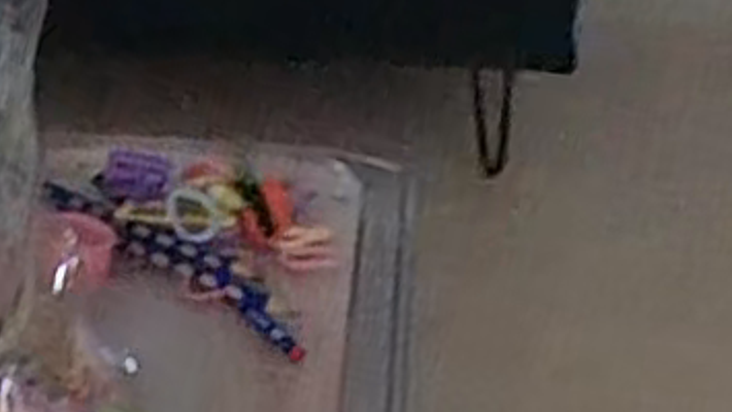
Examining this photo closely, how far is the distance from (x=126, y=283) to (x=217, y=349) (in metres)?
0.052

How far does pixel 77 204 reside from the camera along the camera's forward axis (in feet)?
1.957

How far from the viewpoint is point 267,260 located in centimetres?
57.7

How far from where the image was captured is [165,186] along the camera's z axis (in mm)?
597

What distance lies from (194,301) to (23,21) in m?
0.169

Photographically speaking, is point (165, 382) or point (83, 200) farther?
point (83, 200)

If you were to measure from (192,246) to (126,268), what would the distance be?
34 millimetres

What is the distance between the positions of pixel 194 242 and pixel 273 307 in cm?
5.5

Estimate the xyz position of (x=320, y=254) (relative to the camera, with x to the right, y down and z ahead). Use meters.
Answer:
(-0.021, 0.022, 0.586)

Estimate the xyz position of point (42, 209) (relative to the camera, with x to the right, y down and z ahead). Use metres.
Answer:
(-0.146, 0.001, 0.565)

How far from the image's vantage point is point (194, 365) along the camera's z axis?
521 millimetres

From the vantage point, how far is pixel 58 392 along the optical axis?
1.577 ft

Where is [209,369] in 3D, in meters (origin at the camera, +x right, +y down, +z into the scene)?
(-0.065, 0.068, 0.521)

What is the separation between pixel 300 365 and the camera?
1.745 feet

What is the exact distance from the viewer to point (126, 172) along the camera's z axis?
610mm

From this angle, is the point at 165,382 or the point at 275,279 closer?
the point at 165,382

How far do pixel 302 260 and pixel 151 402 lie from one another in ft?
0.369

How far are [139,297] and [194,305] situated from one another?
2.5cm

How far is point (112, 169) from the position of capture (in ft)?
2.019

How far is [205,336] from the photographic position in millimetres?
533

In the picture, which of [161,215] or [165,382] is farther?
[161,215]
